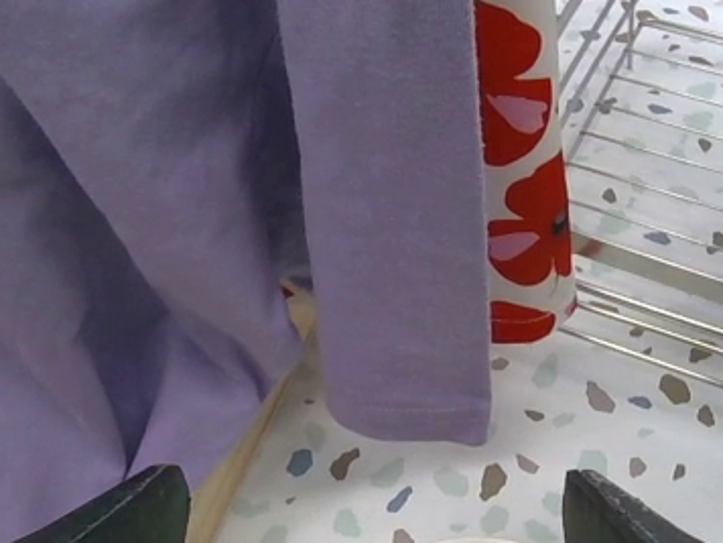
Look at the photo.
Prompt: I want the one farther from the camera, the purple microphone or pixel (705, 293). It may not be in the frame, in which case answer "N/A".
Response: N/A

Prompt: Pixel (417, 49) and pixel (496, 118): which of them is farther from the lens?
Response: Pixel (496, 118), it's more distant.

